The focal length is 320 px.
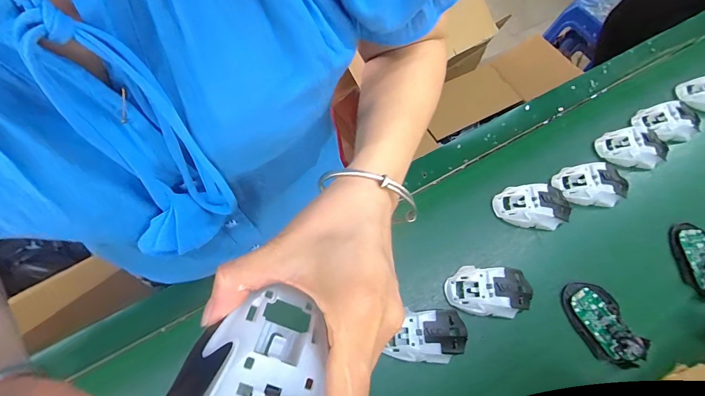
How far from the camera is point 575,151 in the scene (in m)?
0.576

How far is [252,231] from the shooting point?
12.41 inches

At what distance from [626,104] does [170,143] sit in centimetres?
77.3

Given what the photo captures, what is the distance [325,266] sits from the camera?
0.152 metres

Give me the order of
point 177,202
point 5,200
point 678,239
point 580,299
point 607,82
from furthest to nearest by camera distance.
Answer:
point 607,82
point 678,239
point 580,299
point 177,202
point 5,200

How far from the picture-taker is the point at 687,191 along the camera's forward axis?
20.60 inches

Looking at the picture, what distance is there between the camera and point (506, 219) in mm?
497

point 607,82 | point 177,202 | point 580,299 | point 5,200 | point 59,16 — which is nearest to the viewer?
point 59,16

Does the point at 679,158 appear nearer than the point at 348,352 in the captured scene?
No

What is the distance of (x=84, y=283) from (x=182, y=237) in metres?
0.560

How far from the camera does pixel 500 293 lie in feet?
1.400

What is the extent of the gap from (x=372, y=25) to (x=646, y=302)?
0.569m

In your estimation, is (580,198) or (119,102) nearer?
(119,102)

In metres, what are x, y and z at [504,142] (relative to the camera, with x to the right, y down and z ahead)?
(0.265, -0.097, 0.559)

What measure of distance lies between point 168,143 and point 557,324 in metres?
0.521

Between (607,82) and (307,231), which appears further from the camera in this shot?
(607,82)

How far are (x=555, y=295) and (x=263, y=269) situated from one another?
0.459m

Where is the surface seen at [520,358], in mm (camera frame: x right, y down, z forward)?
(250, 239, 479)

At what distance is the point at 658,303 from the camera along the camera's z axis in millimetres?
471

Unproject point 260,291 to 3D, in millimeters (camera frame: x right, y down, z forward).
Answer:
(-49, 50, 170)

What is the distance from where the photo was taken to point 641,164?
1.753ft

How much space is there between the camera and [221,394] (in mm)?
130

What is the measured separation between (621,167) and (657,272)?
17.2 cm
